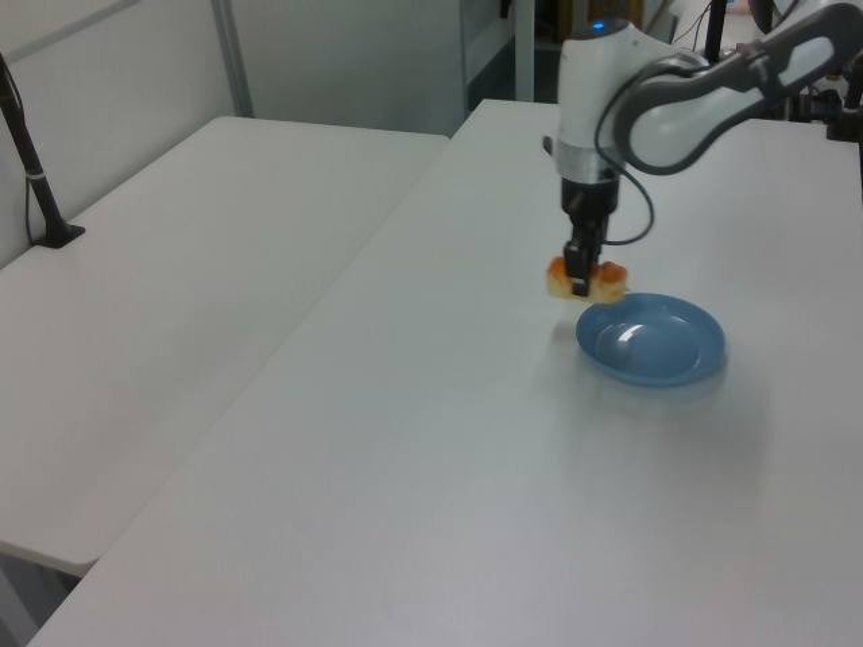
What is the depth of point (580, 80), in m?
0.939
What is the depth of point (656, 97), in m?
0.853
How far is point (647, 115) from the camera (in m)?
0.856
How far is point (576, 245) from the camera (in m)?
1.050
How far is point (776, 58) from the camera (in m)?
0.805
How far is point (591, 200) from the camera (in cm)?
103.0
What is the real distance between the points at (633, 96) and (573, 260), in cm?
24.8
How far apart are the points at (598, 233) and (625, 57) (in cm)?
23.5
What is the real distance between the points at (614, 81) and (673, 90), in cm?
10.3
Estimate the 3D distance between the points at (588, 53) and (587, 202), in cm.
19.0
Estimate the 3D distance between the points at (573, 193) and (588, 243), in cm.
7.6
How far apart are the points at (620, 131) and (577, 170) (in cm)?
12.1
